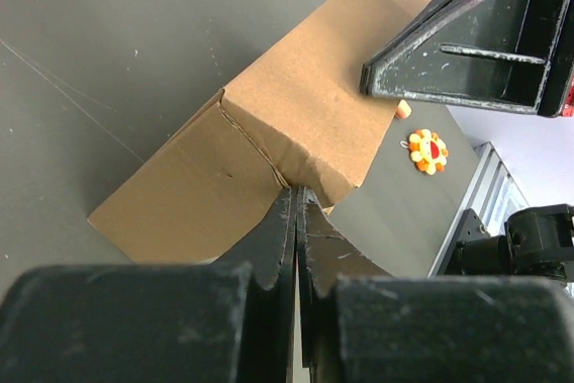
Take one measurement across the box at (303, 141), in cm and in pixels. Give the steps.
Real size ≈ 6.0 cm
Edges: (243, 71), (347, 192)
Size in the image = √((347 − 243)² + (192 − 71)²) = 160 px
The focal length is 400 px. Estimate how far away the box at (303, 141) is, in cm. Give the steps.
Distance from the camera = focal length × real size ÷ size in the image = 400 × 6.0 ÷ 160 = 15.0 cm
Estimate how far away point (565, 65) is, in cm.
16.9
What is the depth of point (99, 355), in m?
0.030
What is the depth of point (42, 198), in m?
0.253
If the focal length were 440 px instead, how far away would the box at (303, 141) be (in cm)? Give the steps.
Distance from the camera = focal length × real size ÷ size in the image = 440 × 6.0 ÷ 160 = 16.5 cm
